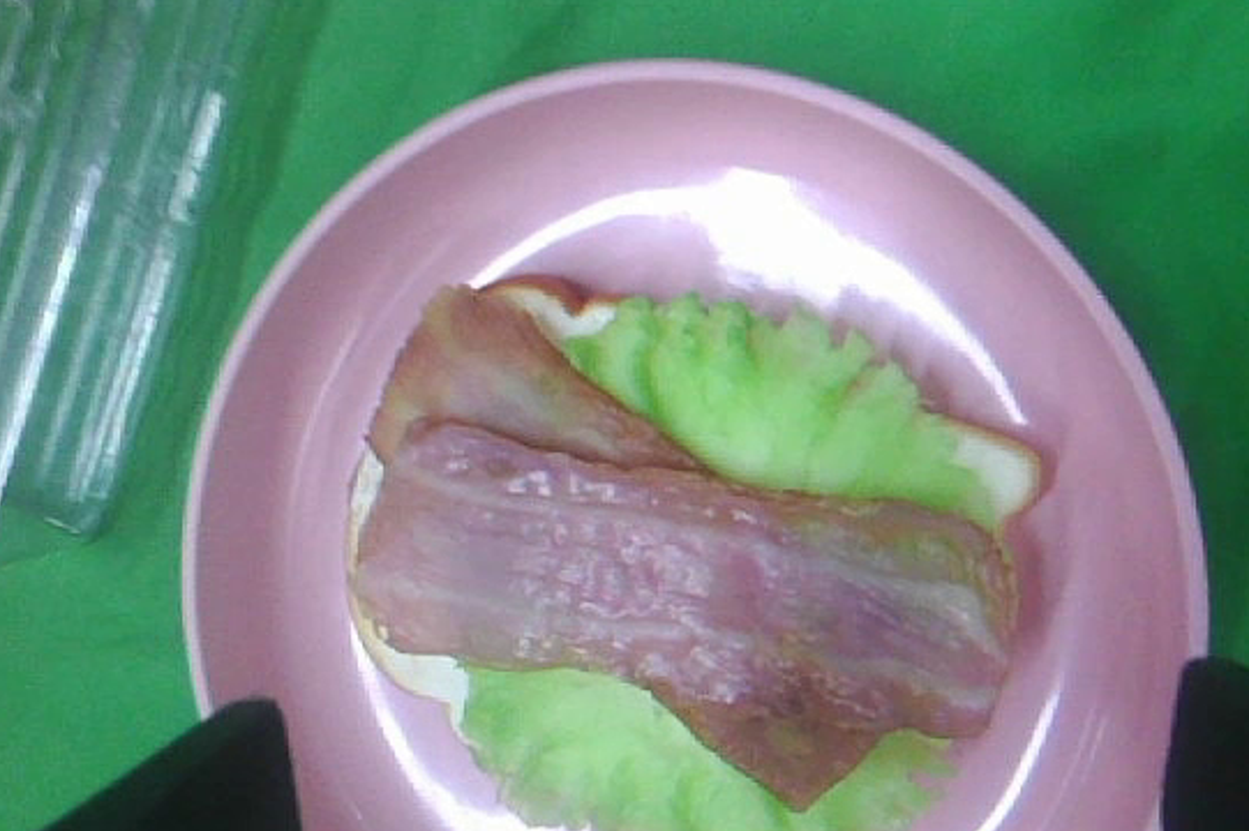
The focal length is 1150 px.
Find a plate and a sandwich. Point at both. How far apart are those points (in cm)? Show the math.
Plate: at (666, 176), depth: about 24.0 cm
Sandwich: at (686, 552), depth: about 22.2 cm
Difference in the image plane: about 7.7 cm
Depth difference = 24.0 - 22.2 = 1.8 cm
Total distance = sqrt(difference in the image plane^2 + depth difference^2) = sqrt(7.7^2 + 1.8^2) = 7.9 cm
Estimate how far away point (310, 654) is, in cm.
25.6
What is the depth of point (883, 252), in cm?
23.2
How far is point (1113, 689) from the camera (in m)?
0.216
